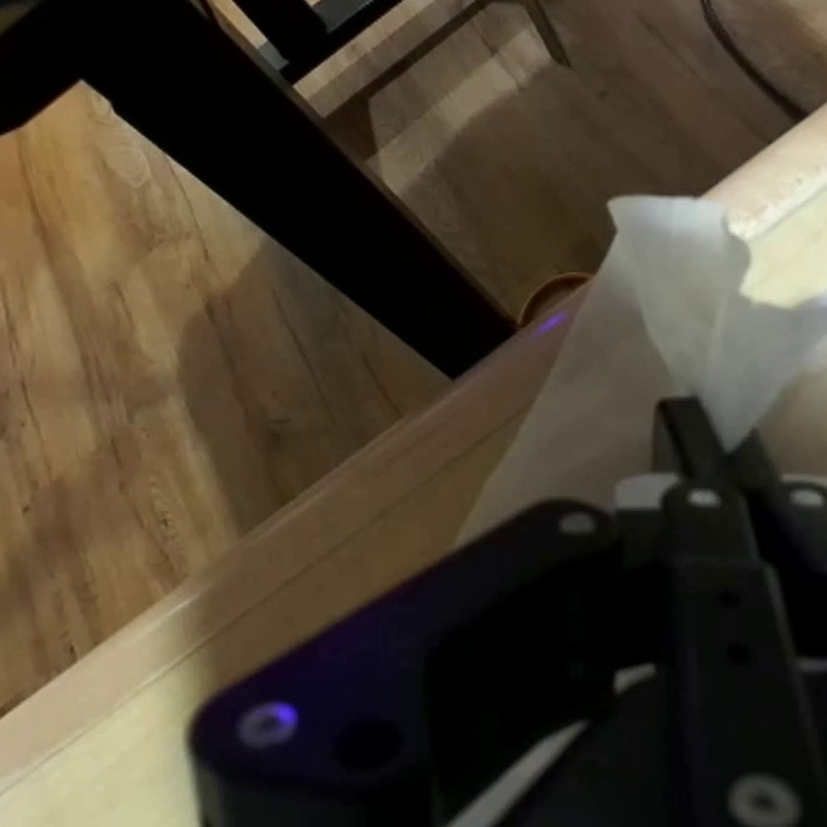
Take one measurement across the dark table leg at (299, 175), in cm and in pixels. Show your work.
Actual size ≈ 7.8 cm
Edge pixels: (258, 226), (329, 138)
Apparent size = √((329 − 258)² + (226 − 138)²) = 113 px
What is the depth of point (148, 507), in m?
1.283
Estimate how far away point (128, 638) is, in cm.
21.9
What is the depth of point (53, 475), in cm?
138.4
